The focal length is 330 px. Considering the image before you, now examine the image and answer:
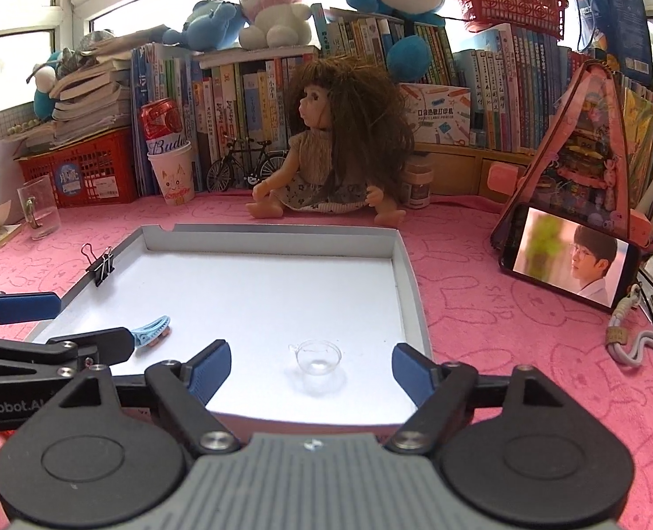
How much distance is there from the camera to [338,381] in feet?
0.702

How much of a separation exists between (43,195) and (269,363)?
21.48 inches

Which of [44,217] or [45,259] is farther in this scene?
[44,217]

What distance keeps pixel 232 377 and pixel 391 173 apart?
331 millimetres

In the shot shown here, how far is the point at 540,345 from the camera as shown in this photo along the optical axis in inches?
9.13

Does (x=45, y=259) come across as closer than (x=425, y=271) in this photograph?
No

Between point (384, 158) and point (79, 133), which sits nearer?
point (384, 158)

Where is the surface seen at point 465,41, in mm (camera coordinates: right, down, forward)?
(269, -425, 484)

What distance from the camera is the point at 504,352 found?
230 mm

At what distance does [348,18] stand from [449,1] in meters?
0.228

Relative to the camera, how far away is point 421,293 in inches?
11.94

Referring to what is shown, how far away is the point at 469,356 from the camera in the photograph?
9.10 inches

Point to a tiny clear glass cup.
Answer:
[318, 359]

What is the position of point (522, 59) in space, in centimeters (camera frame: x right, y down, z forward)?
(33.9, -35.1, 41.1)

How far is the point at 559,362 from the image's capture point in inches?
8.37

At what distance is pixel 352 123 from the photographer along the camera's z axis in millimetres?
377

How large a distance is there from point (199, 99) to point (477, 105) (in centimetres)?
48.1

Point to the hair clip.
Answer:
(154, 331)

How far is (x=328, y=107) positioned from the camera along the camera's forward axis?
397 mm
